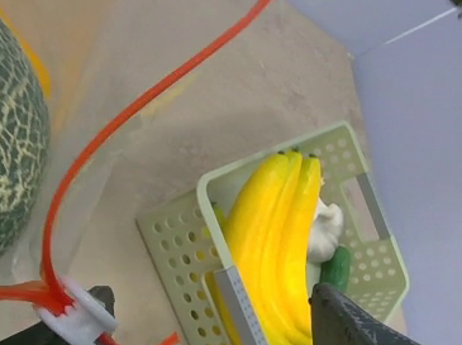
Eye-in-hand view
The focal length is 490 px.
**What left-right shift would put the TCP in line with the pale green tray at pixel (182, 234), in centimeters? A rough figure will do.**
left 3

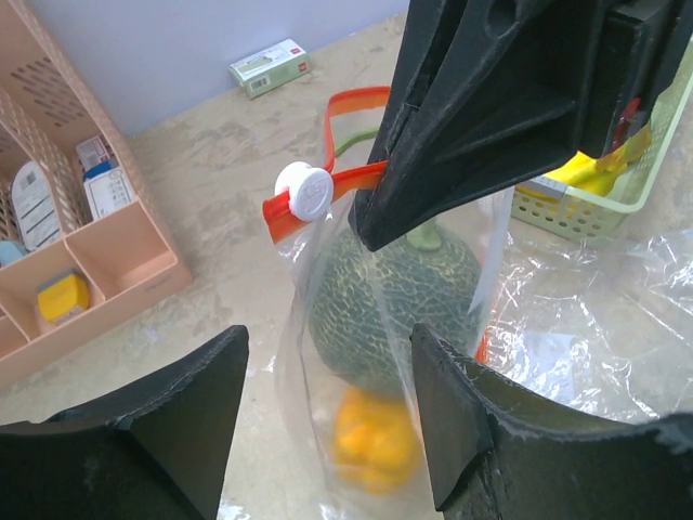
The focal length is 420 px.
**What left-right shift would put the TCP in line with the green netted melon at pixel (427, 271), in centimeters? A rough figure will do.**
right 4

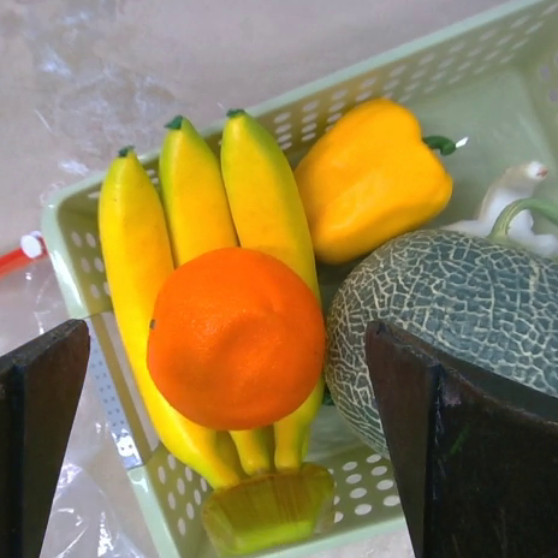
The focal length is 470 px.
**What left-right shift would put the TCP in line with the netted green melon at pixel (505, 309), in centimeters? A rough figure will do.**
right 10

